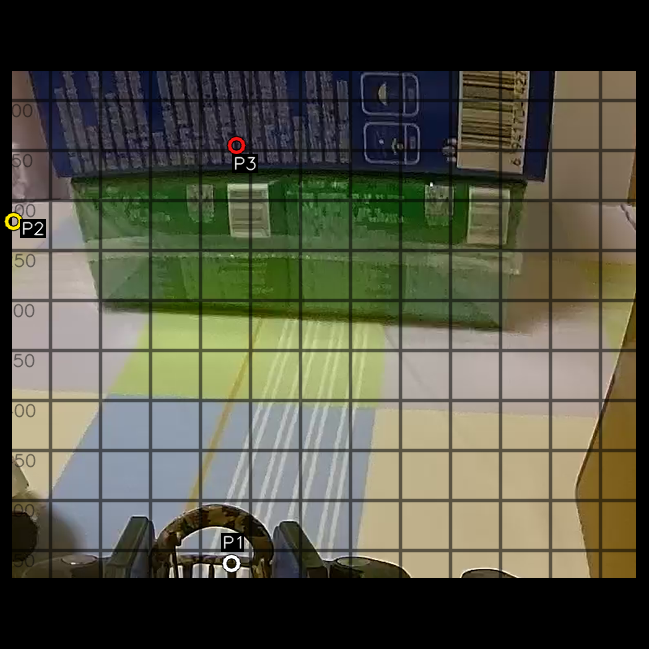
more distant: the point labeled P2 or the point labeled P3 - The point labeled P2.
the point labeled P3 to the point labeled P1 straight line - 9.7 inches.
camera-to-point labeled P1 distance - 4.7 inches.
